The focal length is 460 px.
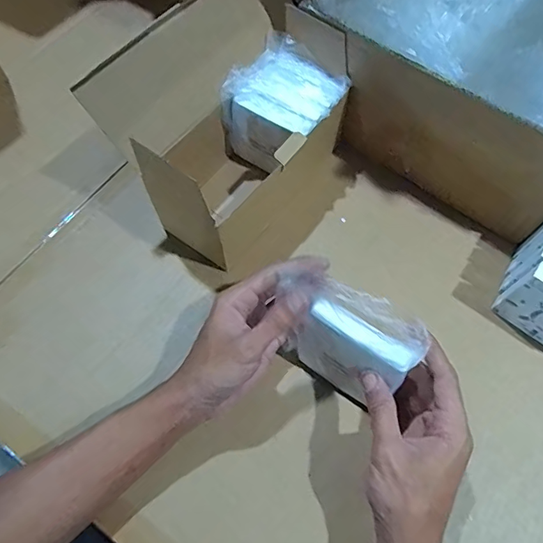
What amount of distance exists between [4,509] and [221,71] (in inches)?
15.44

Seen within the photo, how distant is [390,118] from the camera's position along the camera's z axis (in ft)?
1.545

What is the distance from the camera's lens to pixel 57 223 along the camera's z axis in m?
0.500

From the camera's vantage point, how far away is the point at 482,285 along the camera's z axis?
1.544ft

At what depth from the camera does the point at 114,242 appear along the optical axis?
1.622 ft

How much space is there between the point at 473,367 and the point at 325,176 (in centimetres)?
24.7

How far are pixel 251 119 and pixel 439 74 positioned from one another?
0.190 m

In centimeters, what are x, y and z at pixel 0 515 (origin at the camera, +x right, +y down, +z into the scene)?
(-18.4, 16.5, 33.9)

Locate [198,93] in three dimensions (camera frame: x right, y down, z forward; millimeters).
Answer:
(-69, -169, 428)

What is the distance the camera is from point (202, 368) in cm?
36.2

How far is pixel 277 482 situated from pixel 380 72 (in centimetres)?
38.6

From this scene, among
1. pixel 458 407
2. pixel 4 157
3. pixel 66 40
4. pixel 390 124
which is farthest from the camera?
pixel 66 40

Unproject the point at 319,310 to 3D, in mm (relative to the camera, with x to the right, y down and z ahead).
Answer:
(39, 31, 371)

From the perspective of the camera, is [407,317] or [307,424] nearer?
[407,317]

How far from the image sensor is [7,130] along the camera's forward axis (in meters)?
0.593

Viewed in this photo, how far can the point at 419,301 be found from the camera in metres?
0.466

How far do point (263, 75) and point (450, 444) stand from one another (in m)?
0.368

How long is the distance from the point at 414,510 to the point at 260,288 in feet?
0.625

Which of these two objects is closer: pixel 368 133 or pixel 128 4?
pixel 368 133

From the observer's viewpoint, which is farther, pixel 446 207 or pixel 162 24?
pixel 446 207

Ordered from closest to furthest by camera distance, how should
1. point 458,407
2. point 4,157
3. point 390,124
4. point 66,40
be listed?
point 458,407 < point 390,124 < point 4,157 < point 66,40

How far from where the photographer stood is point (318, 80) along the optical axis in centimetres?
45.9

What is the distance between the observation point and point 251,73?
45.2 centimetres
